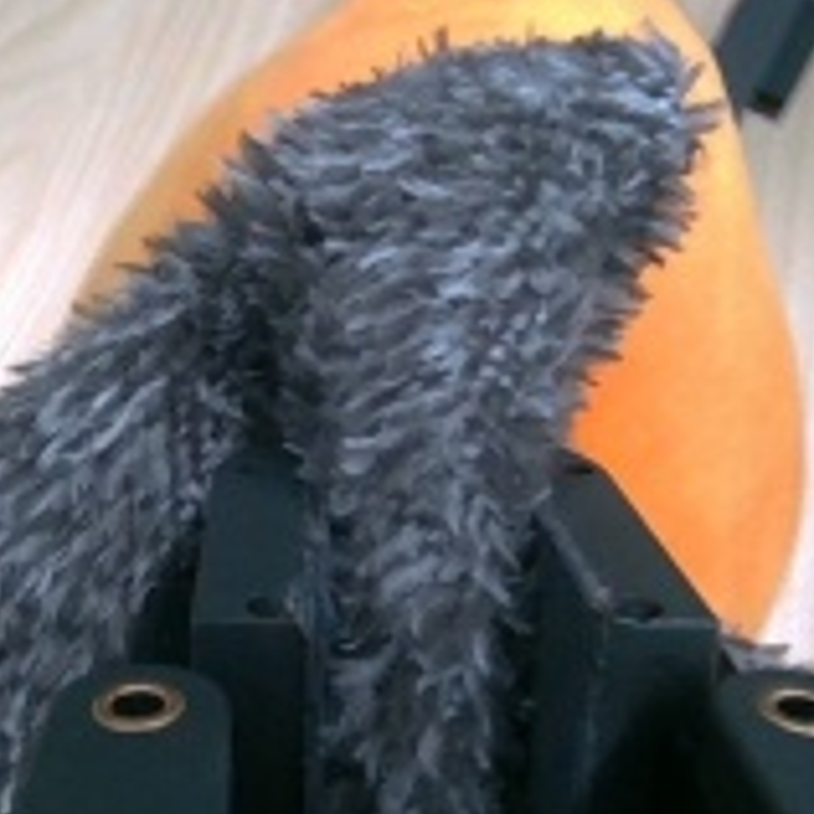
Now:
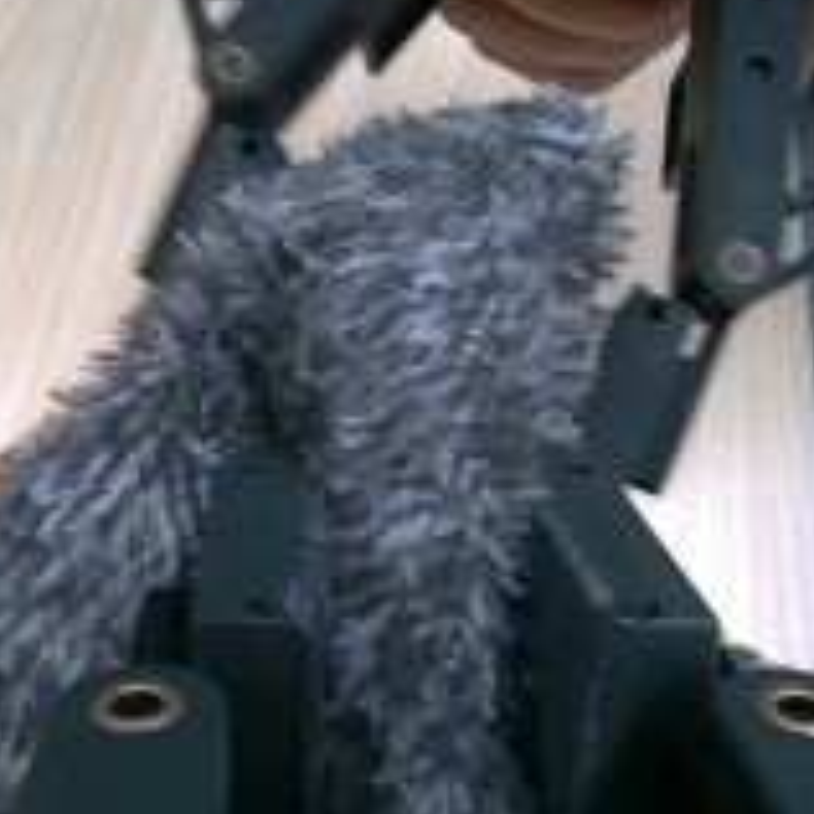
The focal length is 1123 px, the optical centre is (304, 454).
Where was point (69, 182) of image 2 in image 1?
[202, 14]
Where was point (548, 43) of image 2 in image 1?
out of view
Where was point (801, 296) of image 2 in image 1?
out of view
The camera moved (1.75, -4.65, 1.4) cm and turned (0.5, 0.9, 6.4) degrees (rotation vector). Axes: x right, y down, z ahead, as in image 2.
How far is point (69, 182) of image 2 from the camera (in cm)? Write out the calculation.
Match in image 1: (202, 14)
Lens distortion: small
Corrected for the turn = (202, 14) rotated by (-0.5, -0.9, -6.4) degrees = (137, 39)
Shift in y = 39 − 182 = -143 px
Pixels from centre = 39 − 454 = -415 px
Depth = (focal length × move down − pixels from centre × move ahead) ÷ shift = (1123 × (-4.65) − (-415) × 1.4) ÷ (-143) = (-5221.95 − (-581)) ÷ (-143) = -4640.95 ÷ (-143) = 32.5 cm
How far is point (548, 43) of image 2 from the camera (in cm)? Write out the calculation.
Match in image 1: out of view, so can't triangulate
Depth by eye ≈ 19.0 cm
